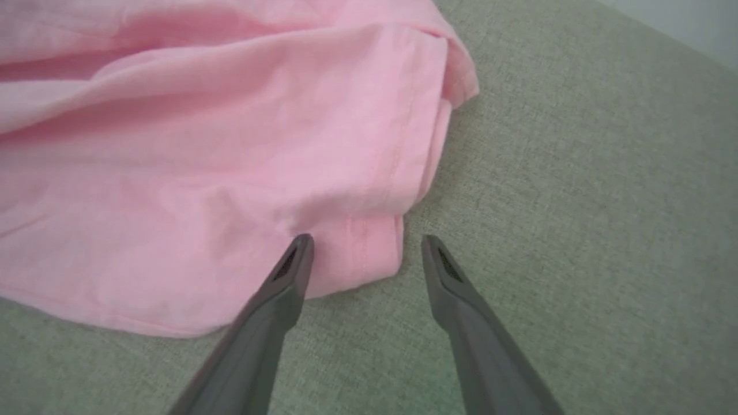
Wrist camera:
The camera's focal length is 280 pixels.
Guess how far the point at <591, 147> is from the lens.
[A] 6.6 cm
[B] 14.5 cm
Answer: B
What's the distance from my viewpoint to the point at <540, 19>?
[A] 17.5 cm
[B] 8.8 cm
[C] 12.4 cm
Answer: A
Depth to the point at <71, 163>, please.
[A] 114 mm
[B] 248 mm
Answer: A
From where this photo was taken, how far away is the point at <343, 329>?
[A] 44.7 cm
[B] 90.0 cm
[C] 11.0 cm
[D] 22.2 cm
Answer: C
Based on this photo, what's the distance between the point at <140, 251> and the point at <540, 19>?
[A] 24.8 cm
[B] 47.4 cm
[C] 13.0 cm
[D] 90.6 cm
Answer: A
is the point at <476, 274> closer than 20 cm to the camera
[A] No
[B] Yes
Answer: B
